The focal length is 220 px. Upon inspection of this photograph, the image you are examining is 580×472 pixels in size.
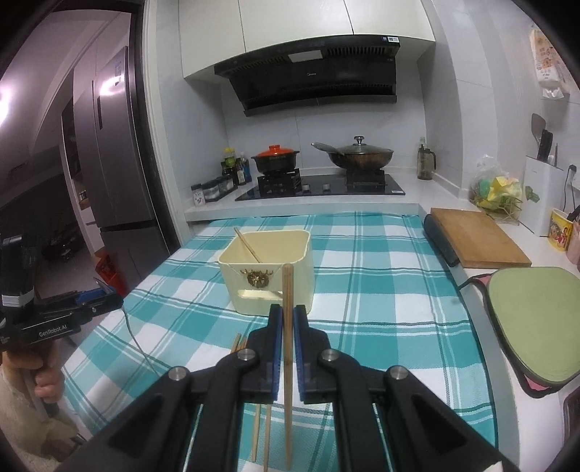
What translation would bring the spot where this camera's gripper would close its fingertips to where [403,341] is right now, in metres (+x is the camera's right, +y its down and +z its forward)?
(0.194, 0.112, 0.182)

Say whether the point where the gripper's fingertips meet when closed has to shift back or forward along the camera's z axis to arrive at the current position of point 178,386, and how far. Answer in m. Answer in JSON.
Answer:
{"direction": "back", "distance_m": 0.075}

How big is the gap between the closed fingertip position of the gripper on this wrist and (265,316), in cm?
31.1

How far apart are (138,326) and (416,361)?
57.2 cm

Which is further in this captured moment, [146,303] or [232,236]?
[232,236]

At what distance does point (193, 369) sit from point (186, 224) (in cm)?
84.0

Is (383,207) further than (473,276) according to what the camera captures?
Yes

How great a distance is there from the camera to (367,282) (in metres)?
0.46

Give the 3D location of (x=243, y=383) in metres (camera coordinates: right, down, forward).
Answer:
(-0.014, 0.045, 0.065)

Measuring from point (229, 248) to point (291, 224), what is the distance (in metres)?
0.40

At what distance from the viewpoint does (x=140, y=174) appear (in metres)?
0.89

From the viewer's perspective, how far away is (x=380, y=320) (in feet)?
1.19

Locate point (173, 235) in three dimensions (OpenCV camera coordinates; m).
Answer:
(-0.557, -0.079, 0.999)

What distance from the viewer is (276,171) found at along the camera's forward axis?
1052mm

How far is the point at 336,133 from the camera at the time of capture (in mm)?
1148

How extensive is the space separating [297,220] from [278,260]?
1.152 feet

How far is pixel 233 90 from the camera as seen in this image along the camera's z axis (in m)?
1.14

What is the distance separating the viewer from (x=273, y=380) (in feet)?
0.22

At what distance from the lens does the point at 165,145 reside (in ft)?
2.71

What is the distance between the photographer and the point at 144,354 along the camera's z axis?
0.35 metres

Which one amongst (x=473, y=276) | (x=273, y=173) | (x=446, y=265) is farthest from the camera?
(x=273, y=173)

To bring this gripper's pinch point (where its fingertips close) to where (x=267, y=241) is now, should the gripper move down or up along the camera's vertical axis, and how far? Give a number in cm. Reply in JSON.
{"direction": "up", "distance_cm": 5.6}

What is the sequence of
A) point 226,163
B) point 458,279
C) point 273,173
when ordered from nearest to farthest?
1. point 458,279
2. point 273,173
3. point 226,163

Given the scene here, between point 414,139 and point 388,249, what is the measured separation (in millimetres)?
914

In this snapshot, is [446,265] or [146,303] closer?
[446,265]

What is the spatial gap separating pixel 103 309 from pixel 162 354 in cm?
23.5

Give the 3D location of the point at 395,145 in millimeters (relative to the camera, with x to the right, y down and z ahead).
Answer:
(634, -613, 1078)
